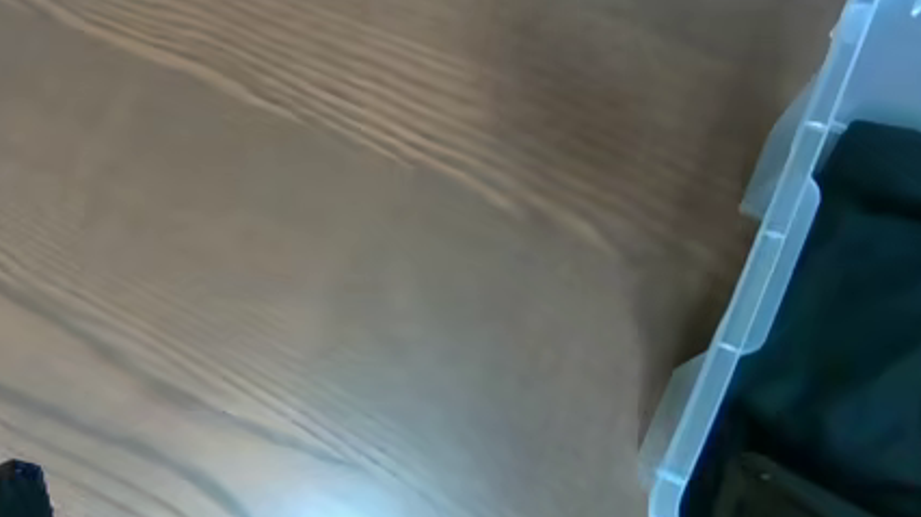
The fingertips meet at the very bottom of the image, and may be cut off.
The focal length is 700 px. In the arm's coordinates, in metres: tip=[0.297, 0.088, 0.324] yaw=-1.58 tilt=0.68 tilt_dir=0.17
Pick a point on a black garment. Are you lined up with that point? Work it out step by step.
Black garment: pixel (891, 390)
Going straight down, the gripper lands at: (440, 419)
Gap right in the image: about 0.222 m
Gap up in the image: about 0.018 m
Image right, in the arm's axes = (cos(yaw), sin(yaw)) = (cos(-1.58), sin(-1.58)) = (-0.009, -1.000)
Image up, in the arm's axes = (-sin(yaw), cos(yaw)) = (1.000, -0.009)
Move = gap right * image right + gap up * image up = 0.222 * (-0.009, -1.000) + 0.018 * (1.000, -0.009) = (0.016, -0.222) m
Goal = tip + move = (0.297, 0.088) + (0.016, -0.222) = (0.313, -0.134) m
Distance to move = sqrt(0.016^2 + (-0.222)^2) = 0.223 m
Lined up (within 0.02 m)? 0.223 >= 0.02, so no
